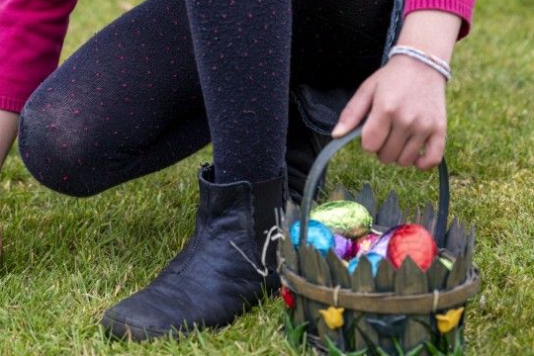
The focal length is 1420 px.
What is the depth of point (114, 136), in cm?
160.7
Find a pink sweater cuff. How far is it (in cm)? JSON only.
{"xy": [443, 6], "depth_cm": 132.6}
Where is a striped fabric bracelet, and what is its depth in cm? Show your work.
Location: (423, 59)
Edge pixels: (394, 46), (451, 71)
Size in pixels = √((451 − 394)² + (71 − 46)²) = 62 px
Real size ≈ 5.7 cm
Distance from the camera = focal length × real size ÷ size in pixels = 1420 × 5.7 ÷ 62 = 130.5 cm
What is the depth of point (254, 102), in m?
1.407
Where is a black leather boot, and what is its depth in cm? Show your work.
Location: (208, 265)
Edge pixels: (142, 338), (283, 176)
Size in pixels = √((283 − 142)² + (338 − 176)²) = 215 px
Real size ≈ 22.2 cm
Distance from the camera = focal length × real size ÷ size in pixels = 1420 × 22.2 ÷ 215 = 146.6 cm
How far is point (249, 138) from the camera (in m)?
1.425
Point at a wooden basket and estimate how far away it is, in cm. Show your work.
Location: (380, 298)
Edge pixels: (277, 252), (465, 310)
Size in pixels = √((465 − 277)² + (310 − 252)²) = 197 px
Real size ≈ 18.2 cm
Distance from the camera = focal length × real size ÷ size in pixels = 1420 × 18.2 ÷ 197 = 131.2 cm
